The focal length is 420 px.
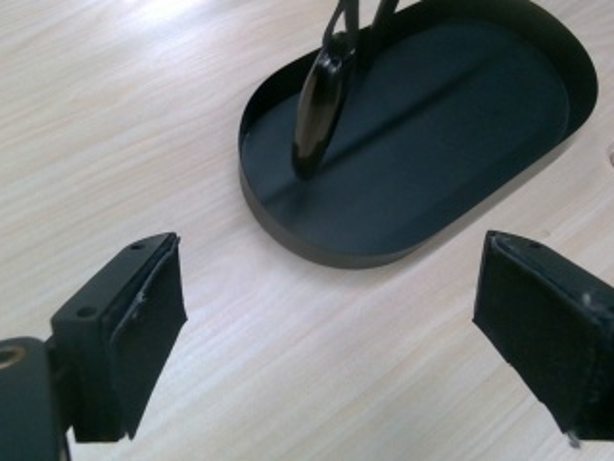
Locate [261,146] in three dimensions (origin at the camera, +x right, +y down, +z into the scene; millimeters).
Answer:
(-32, -59, 296)

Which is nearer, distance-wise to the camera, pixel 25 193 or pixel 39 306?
pixel 39 306

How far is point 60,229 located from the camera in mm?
255

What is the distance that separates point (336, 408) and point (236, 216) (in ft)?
0.43

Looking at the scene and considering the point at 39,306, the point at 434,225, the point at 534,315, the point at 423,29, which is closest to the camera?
the point at 534,315

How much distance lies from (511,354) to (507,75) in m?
0.33

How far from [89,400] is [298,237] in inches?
7.16

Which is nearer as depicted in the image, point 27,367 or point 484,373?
point 27,367

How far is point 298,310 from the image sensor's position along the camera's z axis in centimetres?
25.6

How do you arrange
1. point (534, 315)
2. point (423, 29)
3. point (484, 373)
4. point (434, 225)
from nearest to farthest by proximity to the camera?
1. point (534, 315)
2. point (484, 373)
3. point (434, 225)
4. point (423, 29)

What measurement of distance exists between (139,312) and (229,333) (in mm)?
178

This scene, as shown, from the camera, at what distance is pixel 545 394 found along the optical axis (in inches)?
3.10

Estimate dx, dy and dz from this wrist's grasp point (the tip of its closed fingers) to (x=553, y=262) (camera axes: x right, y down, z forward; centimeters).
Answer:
(4.4, -0.1, -3.0)

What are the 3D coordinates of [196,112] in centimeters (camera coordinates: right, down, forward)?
(-8.1, -8.7, 30.2)

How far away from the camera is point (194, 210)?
0.27 m

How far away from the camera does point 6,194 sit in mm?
259

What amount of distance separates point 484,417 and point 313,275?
0.425 ft

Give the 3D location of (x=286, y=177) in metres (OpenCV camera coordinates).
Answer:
(-0.014, -0.037, 0.289)

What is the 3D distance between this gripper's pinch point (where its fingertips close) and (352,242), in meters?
0.17

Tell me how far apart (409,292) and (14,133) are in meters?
0.29

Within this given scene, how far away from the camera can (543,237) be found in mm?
299

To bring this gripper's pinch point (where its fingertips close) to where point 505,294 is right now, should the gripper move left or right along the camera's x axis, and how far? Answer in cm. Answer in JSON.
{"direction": "right", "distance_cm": 3.7}

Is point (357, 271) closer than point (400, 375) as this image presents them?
No

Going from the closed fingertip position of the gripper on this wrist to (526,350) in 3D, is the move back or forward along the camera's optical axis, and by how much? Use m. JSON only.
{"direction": "back", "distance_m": 0.030}

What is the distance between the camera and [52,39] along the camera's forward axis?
12.24 inches

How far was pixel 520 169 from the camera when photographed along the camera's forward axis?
31.5cm

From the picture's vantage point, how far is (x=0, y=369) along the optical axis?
5.8cm
